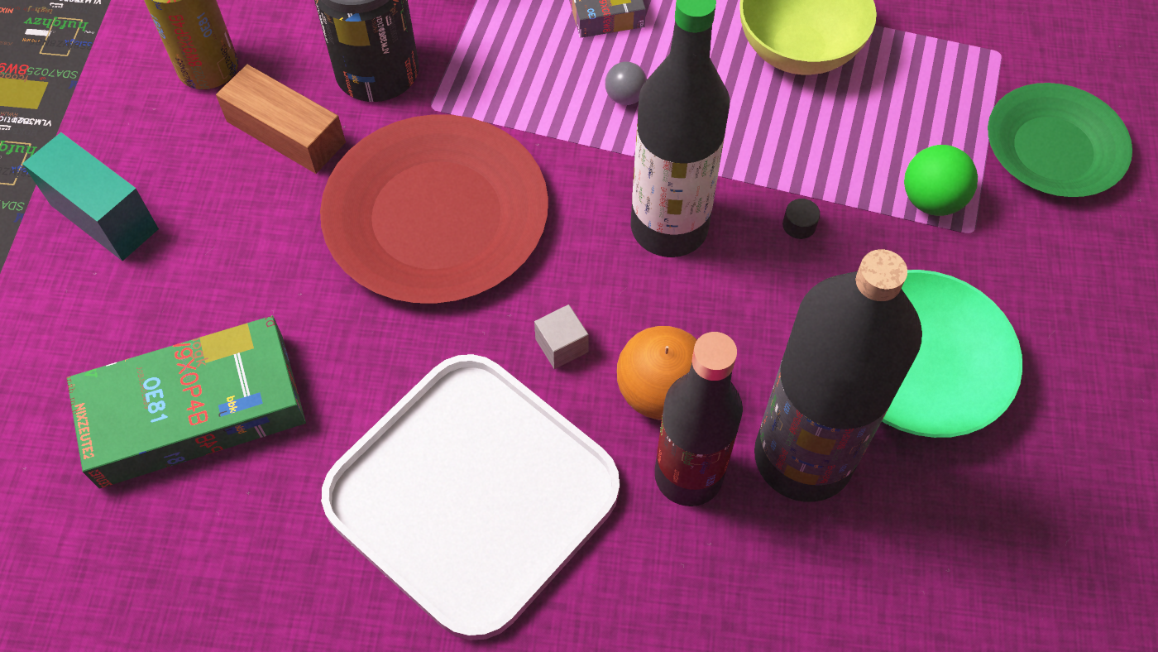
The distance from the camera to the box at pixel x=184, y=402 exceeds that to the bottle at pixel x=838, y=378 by twenty centimetres.
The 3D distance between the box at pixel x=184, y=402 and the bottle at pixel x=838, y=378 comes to fifty-six centimetres.
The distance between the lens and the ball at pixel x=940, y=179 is one hundred eleven centimetres.
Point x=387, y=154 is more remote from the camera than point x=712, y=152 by seventeen centimetres.
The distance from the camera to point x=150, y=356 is one hundred five centimetres.
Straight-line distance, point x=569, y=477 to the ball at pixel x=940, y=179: forty-four centimetres.
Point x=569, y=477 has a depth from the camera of one hundred three centimetres.
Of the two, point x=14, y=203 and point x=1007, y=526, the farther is point x=14, y=203.
